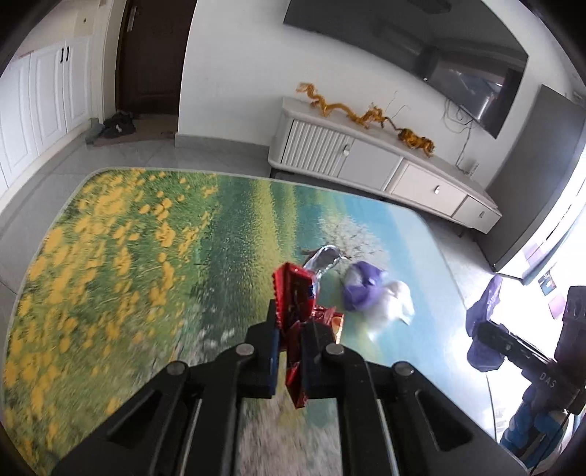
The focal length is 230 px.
| table (x, y) | (x=110, y=256) |
| the white TV cabinet near (x=385, y=161) camera depth | 990 mm |
| red foil snack wrapper (x, y) | (x=297, y=293) |
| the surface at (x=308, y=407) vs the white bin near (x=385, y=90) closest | No white bin in view |
